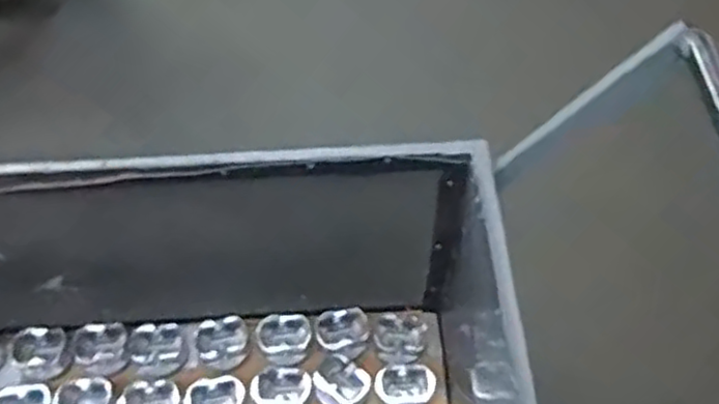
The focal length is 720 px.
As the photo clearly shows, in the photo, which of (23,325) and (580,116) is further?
(23,325)

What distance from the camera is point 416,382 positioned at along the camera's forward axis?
1.274 metres

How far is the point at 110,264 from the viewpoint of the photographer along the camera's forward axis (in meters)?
1.253

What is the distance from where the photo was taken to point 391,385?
1282 mm

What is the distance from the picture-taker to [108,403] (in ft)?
4.045

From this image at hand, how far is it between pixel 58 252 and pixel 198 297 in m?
0.255

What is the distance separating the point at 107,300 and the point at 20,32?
3.907 ft

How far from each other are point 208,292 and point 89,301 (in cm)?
22.7

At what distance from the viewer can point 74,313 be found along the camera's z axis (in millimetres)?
1335

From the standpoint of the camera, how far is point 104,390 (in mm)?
1293

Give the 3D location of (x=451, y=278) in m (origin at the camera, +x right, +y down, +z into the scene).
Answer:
(0.164, 0.137, 1.292)

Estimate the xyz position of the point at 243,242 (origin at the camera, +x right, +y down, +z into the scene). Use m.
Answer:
(-0.197, 0.071, 1.237)

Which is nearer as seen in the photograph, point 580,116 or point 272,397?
point 580,116

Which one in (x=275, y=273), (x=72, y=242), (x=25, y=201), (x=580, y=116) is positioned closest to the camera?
(x=580, y=116)

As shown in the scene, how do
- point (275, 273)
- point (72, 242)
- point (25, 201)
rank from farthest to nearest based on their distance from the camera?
point (275, 273) > point (72, 242) > point (25, 201)

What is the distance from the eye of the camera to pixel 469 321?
1272mm

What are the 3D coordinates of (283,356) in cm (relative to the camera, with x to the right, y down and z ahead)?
(-13.9, 28.4, 131.5)

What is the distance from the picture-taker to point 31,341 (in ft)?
4.372

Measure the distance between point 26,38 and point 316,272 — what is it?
4.517 feet

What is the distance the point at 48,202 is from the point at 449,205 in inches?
23.91

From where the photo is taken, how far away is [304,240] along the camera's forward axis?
126.9 cm

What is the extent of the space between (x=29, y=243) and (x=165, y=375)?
13.11 inches

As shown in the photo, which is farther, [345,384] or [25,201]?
[345,384]
